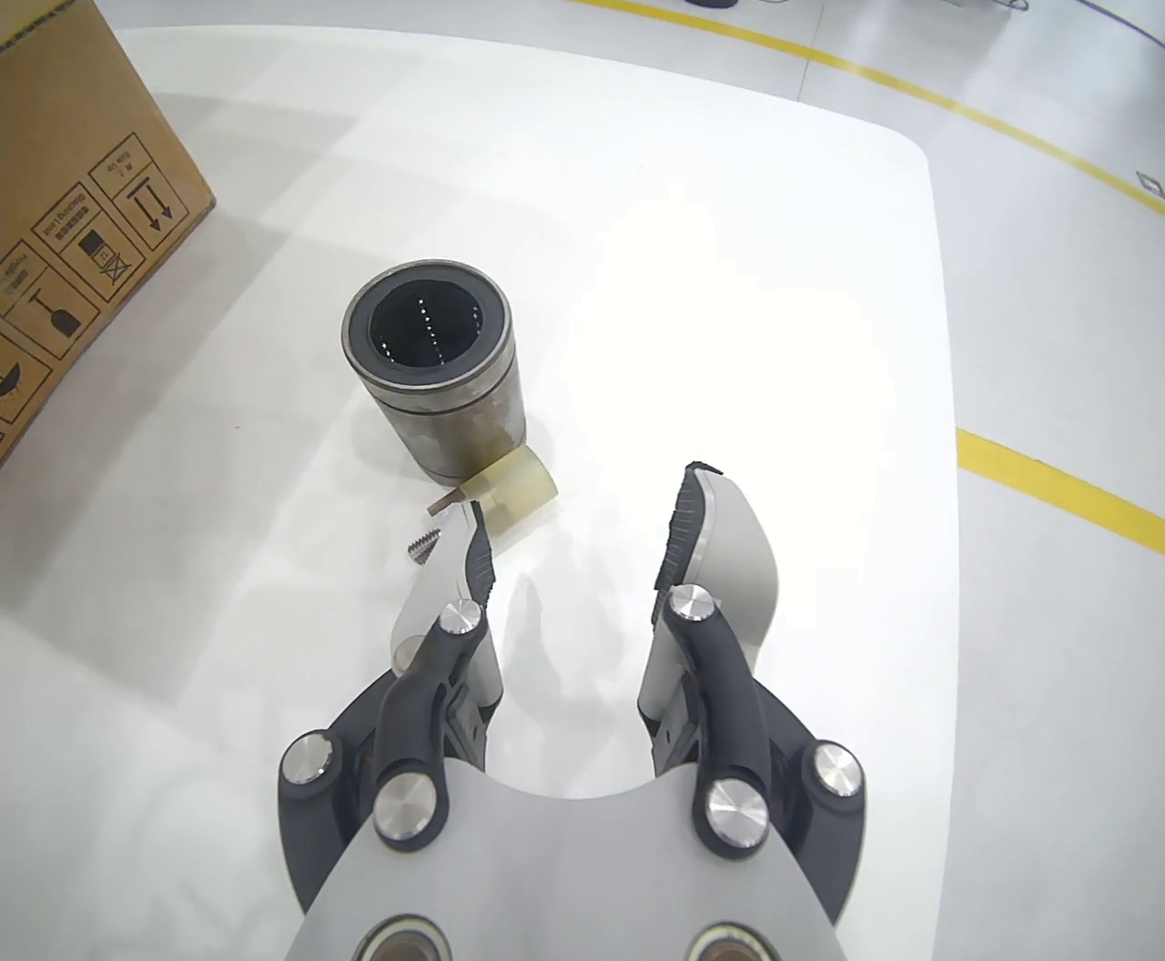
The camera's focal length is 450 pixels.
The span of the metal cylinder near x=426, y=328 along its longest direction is 0.075 meters.
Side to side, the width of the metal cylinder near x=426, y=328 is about 0.049 meters.
